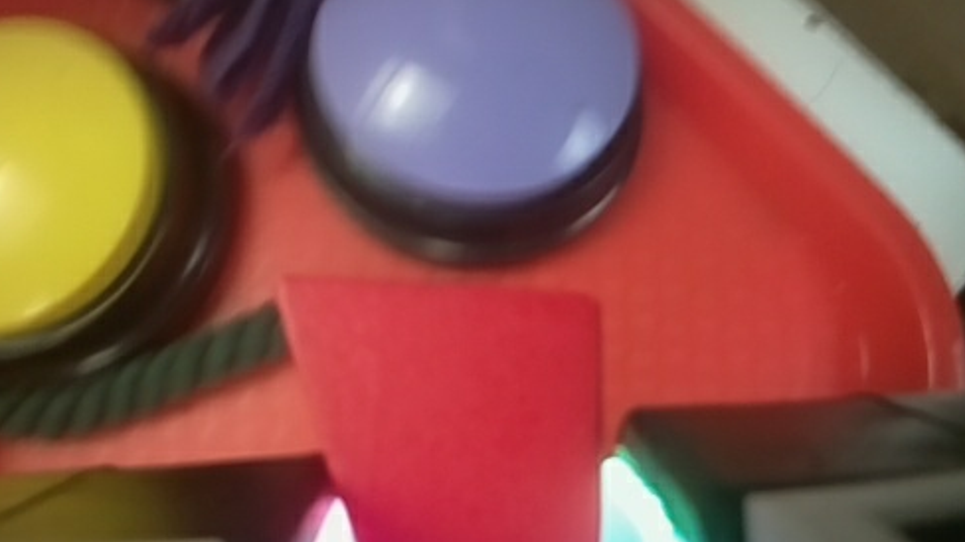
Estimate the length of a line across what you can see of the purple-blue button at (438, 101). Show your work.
Actual span ~ 7.5 cm
Edges: (301, 116), (641, 79)
Span in pixels = sqrt((641 - 301)**2 + (116 - 79)**2) = 342 px
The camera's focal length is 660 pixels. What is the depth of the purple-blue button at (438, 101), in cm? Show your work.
Distance = focal length * actual span / span in pixels = 660 * 7.5 / 342 = 14.5 cm
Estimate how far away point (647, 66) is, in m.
0.173
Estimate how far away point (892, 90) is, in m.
0.185
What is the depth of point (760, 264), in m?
0.168
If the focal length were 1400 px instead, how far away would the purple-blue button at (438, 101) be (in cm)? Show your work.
Distance = focal length * actual span / span in pixels = 1400 * 7.5 / 342 = 30.7 cm
